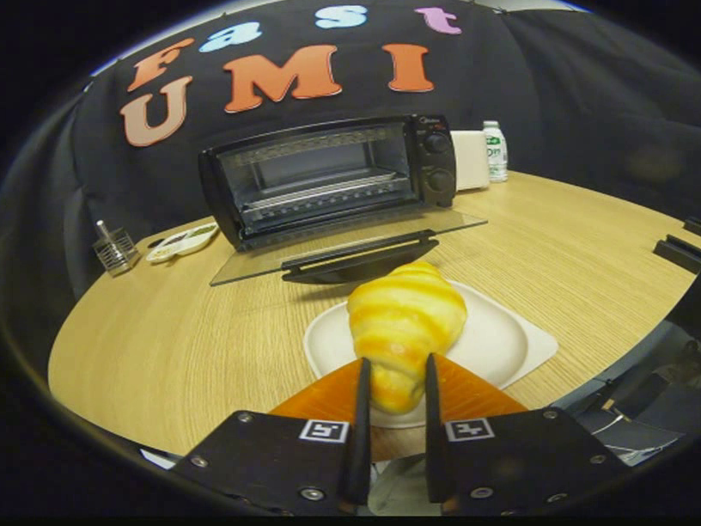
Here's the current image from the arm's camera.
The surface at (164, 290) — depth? Roughly 369 millimeters
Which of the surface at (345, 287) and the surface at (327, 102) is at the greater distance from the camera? The surface at (327, 102)
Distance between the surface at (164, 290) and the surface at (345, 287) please Roughly 298 millimeters
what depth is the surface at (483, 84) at Roughly 743 millimeters
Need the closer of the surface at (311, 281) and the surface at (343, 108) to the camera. The surface at (311, 281)
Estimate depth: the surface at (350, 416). Roughly 91 millimeters
